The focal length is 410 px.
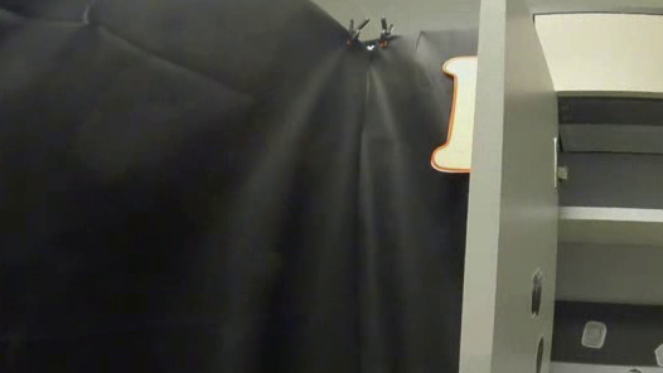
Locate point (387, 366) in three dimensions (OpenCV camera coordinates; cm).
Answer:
(9.5, 40.1, 72.2)

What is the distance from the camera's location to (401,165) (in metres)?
0.854

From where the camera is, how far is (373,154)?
889 mm

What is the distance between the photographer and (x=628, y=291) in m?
0.484

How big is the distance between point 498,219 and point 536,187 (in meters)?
0.107

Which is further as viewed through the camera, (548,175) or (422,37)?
(422,37)

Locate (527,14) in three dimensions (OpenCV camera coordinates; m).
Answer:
(0.131, -0.158, 0.259)

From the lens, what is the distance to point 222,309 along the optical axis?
1.782 feet

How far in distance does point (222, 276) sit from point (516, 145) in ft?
1.545

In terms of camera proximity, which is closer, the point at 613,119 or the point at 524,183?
the point at 524,183

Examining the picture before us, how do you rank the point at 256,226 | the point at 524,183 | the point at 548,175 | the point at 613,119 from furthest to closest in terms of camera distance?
the point at 256,226
the point at 613,119
the point at 548,175
the point at 524,183

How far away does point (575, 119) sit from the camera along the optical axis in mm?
448

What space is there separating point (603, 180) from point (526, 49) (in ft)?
1.427

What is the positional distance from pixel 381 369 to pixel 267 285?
1.057 feet

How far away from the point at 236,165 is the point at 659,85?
1.865ft

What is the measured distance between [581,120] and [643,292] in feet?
1.097

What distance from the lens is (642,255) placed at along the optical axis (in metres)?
0.486

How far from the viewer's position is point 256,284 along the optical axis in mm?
602

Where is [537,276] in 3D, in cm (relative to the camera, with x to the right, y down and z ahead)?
(14.1, 6.9, 24.4)

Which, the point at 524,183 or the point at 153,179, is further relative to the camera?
the point at 153,179

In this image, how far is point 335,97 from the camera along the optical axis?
84.5 cm

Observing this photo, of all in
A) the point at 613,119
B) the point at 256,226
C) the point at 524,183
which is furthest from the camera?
the point at 256,226

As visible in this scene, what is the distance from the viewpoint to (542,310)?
0.894ft
